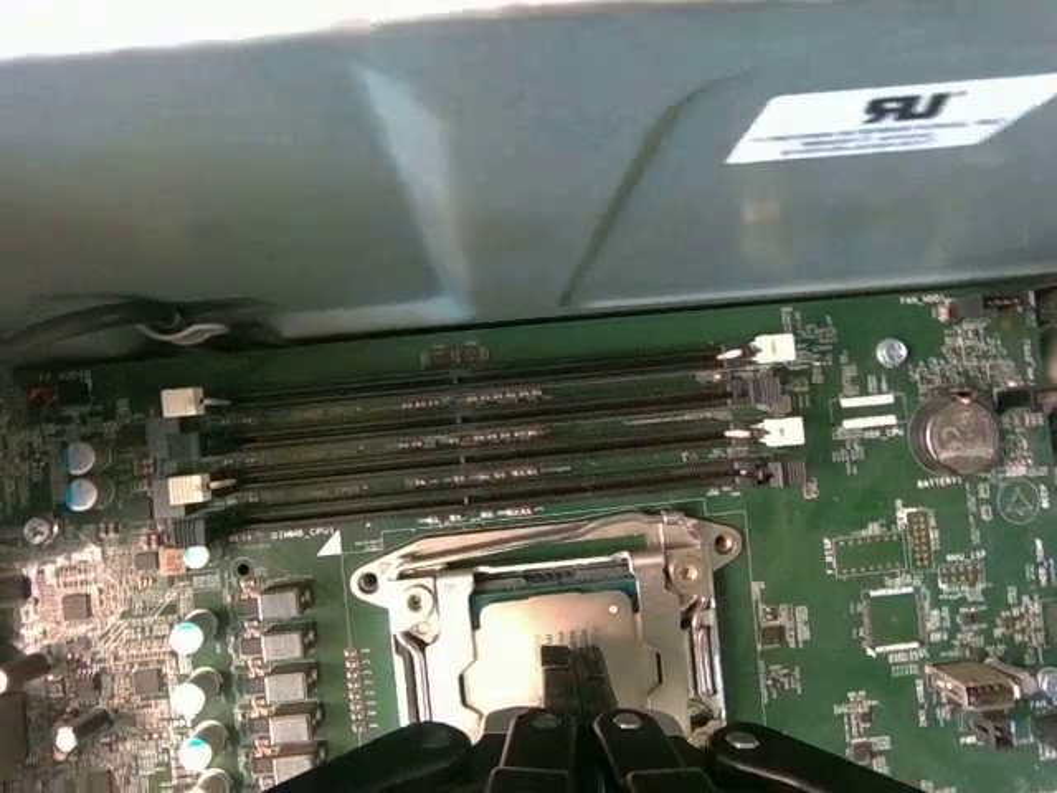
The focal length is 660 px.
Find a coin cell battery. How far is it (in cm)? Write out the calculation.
Position in the image: (957, 433)
Opposite edges: (909, 432), (1000, 432)
Apparent size = 1000 - 909 = 91 px
Real size ≈ 2.3 cm
Distance from the camera = focal length · real size / apparent size = 660 · 2.3 / 91 = 16.7 cm
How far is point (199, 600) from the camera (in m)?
0.168
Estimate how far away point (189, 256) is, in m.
0.106
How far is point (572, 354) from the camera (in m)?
0.173
